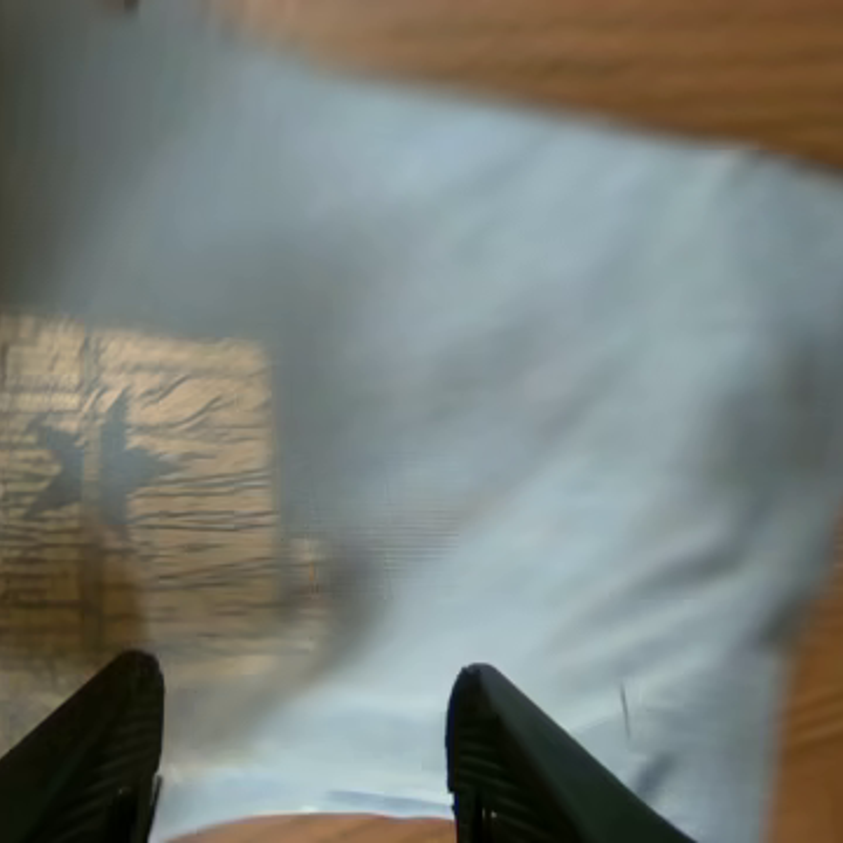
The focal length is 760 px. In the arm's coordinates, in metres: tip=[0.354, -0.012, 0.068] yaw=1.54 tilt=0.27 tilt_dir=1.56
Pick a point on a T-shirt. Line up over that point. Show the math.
T-shirt: pixel (172, 343)
Where the gripper would land: (211, 430)
Error right in the picture ≈ -0.007 m
Error up in the picture ≈ 0.020 m
Picture right, in the arm's axes = (cos(yaw), sin(yaw)) = (cos(1.54), sin(1.54)) = (0.031, 1.000)
Picture up, in the arm's axes = (-sin(yaw), cos(yaw)) = (-1.000, 0.031)
Move = error right × picture right + error up × picture up = -0.007 × (0.031, 1.000) + 0.020 × (-1.000, 0.031) = (-0.020, -0.006) m
Goal = tip + move = (0.354, -0.012) + (-0.020, -0.006) = (0.334, -0.018) m
Length of the move = √((-0.020)² + (-0.006)²) = 0.021 m
Lined up already (within 0.02 m)? 0.021 ≥ 0.02, so no
